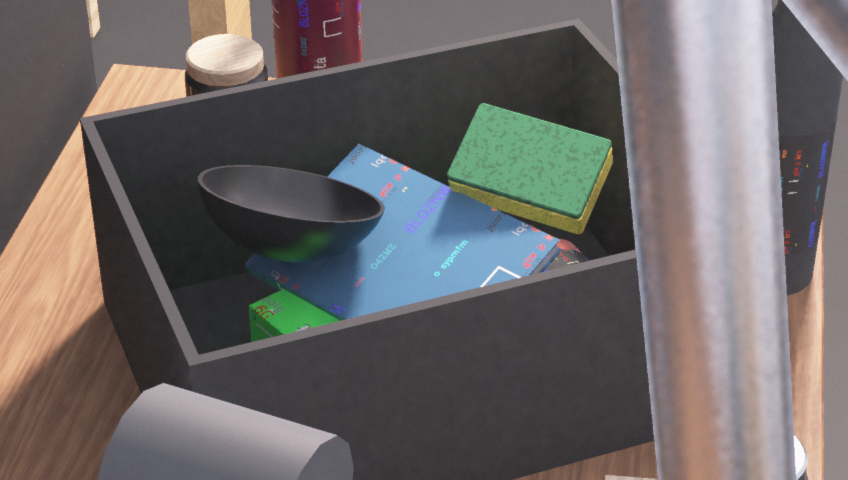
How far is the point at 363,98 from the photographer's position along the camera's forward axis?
1.44 meters

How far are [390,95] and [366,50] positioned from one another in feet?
7.24

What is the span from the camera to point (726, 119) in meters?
0.83

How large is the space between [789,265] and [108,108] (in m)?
0.63

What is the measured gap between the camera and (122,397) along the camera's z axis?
54.06 inches

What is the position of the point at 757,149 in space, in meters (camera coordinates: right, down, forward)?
(0.150, -0.041, 0.842)

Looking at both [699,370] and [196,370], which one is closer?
[699,370]

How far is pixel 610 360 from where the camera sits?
4.170ft

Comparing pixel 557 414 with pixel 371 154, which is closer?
pixel 557 414

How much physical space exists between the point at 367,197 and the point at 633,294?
22.6cm

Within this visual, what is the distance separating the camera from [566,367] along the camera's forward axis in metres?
1.26

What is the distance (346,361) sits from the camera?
46.58 inches

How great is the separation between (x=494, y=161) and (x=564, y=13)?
2442mm

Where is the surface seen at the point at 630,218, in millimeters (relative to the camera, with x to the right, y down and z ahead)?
(160, -17, 1450)

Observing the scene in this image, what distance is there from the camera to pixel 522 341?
123.0 centimetres

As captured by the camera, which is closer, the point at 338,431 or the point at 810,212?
the point at 338,431

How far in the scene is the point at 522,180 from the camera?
1342mm

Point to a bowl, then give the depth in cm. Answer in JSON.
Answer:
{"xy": [290, 201], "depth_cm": 138.6}
